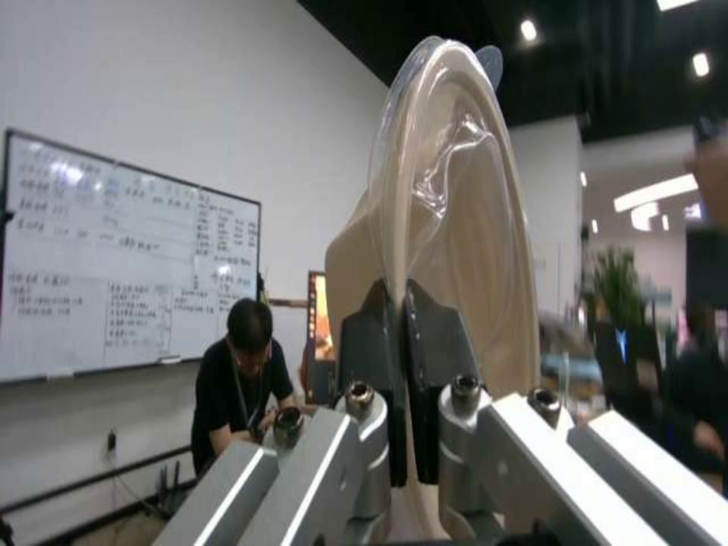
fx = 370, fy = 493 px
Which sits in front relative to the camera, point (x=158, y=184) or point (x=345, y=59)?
point (x=158, y=184)

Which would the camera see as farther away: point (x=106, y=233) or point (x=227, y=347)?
point (x=106, y=233)

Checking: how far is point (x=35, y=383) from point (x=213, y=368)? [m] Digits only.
0.96

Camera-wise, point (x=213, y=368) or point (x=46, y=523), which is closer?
point (x=213, y=368)

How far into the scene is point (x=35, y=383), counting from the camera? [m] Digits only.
1.83

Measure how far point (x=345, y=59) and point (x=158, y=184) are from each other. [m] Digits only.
2.45

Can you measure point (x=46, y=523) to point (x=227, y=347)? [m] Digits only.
1.39

